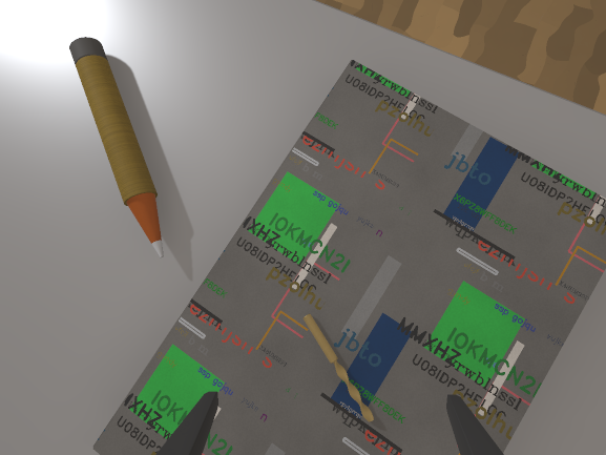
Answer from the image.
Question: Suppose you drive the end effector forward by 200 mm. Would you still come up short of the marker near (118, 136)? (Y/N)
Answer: N

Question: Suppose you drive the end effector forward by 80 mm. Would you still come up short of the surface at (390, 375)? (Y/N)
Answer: N

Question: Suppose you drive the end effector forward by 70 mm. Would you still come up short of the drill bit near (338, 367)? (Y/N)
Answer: N

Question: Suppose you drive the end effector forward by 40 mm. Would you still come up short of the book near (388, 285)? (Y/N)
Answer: Y

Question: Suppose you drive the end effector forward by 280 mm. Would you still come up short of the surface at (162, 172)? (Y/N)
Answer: N

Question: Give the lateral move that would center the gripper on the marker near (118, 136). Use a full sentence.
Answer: For the fingers to line up with the marker near (118, 136), the hand should shift 11.9 cm to the left.

